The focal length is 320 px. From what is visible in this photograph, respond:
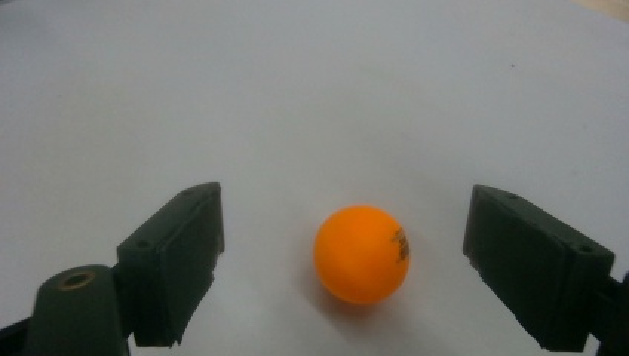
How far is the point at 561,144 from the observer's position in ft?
0.638

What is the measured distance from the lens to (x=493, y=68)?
0.230m

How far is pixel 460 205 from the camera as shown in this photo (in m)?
0.173

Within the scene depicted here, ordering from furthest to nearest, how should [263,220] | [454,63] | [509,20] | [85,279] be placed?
[509,20], [454,63], [263,220], [85,279]

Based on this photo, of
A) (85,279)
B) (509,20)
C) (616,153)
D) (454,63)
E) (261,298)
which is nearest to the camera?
(85,279)

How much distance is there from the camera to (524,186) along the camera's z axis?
0.587 ft

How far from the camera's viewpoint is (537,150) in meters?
0.192

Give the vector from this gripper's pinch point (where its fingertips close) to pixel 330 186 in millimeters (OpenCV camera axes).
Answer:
(0, -2, 67)

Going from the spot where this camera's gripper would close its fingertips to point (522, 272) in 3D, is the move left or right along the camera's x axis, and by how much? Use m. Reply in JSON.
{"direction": "right", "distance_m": 0.039}

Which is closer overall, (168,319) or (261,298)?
(168,319)

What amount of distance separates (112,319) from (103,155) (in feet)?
0.565

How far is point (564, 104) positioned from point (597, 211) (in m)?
0.079

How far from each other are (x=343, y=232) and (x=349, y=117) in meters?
0.097

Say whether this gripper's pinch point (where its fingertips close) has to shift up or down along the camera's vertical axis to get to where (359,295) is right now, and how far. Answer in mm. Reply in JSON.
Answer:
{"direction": "down", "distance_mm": 39}

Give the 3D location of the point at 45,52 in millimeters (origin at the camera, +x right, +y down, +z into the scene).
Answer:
(-200, -93, 238)

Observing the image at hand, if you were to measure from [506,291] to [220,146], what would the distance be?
162 mm

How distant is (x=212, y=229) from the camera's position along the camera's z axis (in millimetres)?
87

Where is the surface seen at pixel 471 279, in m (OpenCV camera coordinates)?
(0.075, 0.049, 0.153)

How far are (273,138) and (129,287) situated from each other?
5.53 inches

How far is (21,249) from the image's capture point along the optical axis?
16.1cm

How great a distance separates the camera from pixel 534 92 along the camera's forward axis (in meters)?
0.217

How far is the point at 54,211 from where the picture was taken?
0.564 ft

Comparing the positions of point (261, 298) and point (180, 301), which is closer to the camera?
point (180, 301)

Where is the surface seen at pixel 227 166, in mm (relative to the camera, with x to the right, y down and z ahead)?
(-50, -6, 186)

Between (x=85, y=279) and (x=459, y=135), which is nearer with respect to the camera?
(x=85, y=279)

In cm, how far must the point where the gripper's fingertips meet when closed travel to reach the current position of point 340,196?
6.4

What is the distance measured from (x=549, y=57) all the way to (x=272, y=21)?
21.2 centimetres
